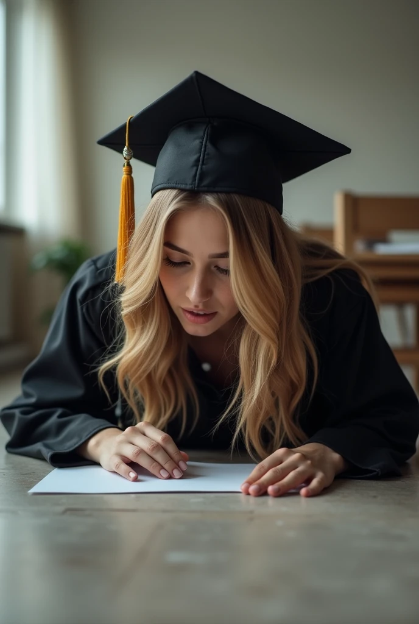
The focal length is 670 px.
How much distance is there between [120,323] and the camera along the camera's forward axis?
5.25 feet

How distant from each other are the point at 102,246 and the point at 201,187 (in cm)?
484

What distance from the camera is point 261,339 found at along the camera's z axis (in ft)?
4.67

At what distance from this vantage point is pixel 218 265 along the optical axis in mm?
1318

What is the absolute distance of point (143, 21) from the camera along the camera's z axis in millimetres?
5922

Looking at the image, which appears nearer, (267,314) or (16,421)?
(267,314)

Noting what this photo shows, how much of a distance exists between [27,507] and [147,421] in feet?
1.31

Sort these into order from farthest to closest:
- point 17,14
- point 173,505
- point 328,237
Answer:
point 17,14 → point 328,237 → point 173,505

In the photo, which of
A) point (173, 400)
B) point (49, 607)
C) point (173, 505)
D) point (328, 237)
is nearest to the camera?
point (49, 607)

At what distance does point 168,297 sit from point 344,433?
18.5 inches

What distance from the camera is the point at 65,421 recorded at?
61.0 inches

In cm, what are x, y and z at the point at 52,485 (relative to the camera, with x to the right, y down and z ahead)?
(-30, 34, 129)

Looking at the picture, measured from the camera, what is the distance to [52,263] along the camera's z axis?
499 cm

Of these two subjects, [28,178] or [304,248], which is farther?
[28,178]

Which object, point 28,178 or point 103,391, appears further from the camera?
point 28,178

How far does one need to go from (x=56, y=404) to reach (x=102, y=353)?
0.17 m

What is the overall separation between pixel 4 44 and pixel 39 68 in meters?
0.33

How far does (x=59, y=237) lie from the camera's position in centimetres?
559

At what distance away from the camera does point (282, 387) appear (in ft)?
4.85

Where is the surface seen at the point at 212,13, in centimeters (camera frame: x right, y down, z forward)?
(3, -266, 596)

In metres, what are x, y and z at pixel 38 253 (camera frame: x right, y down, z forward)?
(-1.41, -0.49, 5.51)

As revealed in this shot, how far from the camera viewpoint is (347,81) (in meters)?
5.96

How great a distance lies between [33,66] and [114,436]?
15.7ft
